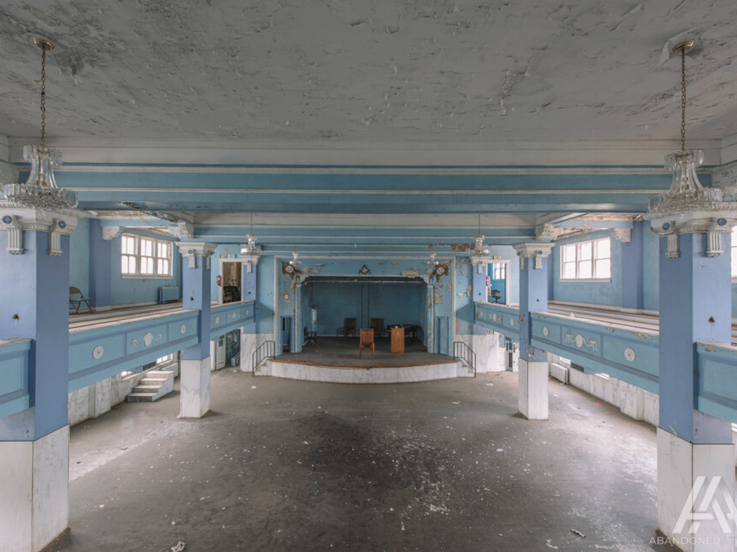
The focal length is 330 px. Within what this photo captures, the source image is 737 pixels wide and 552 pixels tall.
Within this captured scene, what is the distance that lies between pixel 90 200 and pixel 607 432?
1104 centimetres

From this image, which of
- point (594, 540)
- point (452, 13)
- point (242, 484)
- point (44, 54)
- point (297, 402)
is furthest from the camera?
point (297, 402)

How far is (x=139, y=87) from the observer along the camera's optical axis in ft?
8.94

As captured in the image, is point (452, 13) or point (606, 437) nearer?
point (452, 13)

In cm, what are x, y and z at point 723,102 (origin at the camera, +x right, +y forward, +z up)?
(317, 297, 155)

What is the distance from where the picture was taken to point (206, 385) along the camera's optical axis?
8.69m

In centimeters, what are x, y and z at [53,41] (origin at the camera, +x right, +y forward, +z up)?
(-209, 217, 156)

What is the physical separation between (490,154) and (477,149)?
17 cm

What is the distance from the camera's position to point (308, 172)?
4030mm

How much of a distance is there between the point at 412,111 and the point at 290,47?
129cm

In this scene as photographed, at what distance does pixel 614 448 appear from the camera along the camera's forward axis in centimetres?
696

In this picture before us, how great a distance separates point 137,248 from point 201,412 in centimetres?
587

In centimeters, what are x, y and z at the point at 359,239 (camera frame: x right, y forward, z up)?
(-26, 915, 103)

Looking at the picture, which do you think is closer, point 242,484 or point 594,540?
point 594,540

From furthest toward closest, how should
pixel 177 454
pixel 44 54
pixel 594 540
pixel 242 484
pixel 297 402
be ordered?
pixel 297 402
pixel 177 454
pixel 242 484
pixel 594 540
pixel 44 54

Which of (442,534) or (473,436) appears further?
(473,436)

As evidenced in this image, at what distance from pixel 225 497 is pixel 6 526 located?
2.48m

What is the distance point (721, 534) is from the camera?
384 cm

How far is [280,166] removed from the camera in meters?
3.97

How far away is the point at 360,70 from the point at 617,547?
20.5ft

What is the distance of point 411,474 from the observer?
5901 millimetres

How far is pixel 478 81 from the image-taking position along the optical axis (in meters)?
2.61

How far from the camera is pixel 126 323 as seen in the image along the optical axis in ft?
18.0
